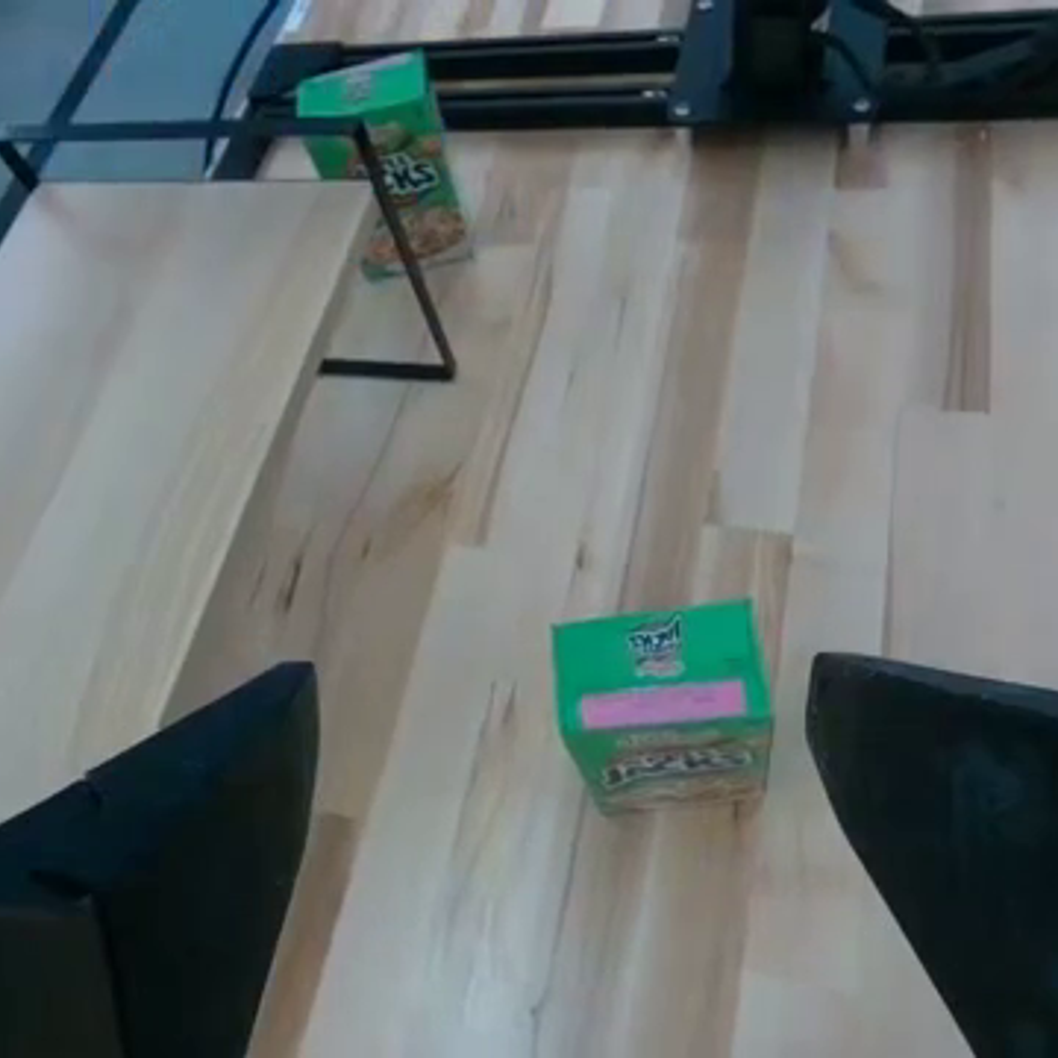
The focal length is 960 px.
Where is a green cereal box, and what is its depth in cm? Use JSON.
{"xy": [662, 700], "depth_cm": 32.1}
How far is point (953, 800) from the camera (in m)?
0.079
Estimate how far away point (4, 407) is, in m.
0.425
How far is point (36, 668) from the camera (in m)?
0.352
